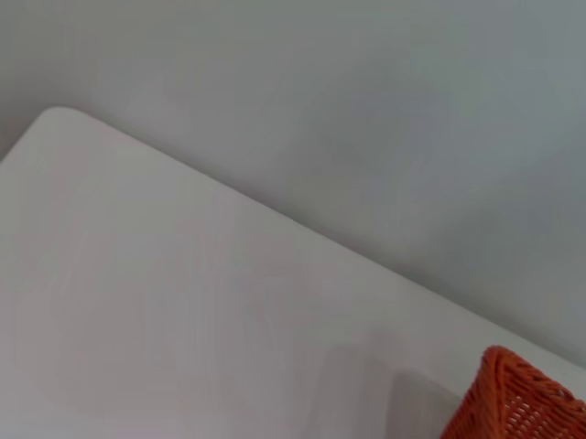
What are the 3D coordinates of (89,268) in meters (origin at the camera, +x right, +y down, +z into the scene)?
(-0.128, 0.030, 0.364)

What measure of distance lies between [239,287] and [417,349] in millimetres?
181

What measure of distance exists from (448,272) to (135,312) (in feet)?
1.16

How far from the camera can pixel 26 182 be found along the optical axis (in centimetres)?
38.5

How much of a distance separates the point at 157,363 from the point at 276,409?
8.5cm

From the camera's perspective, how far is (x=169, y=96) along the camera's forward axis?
1.563ft

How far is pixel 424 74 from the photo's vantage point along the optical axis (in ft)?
1.45

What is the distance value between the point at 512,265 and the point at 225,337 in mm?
335

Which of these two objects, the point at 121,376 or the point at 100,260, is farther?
the point at 100,260

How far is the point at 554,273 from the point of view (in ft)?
1.90

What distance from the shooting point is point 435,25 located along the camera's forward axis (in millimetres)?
415

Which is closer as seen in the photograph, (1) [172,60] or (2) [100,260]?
(2) [100,260]

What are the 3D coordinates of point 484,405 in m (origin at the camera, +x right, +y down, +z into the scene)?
(0.124, 0.115, 0.353)

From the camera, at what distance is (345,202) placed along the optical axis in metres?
0.54

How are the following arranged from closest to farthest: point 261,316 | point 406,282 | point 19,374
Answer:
point 19,374 < point 261,316 < point 406,282

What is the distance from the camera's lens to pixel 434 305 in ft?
1.88

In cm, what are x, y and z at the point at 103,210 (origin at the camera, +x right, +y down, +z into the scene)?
(-13.3, -0.8, 40.7)

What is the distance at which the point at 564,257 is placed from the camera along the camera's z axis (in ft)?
1.85

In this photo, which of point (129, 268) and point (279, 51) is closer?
point (129, 268)

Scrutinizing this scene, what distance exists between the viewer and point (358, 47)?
1.417ft

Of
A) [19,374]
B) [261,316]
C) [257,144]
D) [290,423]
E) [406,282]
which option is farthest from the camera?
[406,282]

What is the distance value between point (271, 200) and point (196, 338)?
204mm

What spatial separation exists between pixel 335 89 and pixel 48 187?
23.2cm
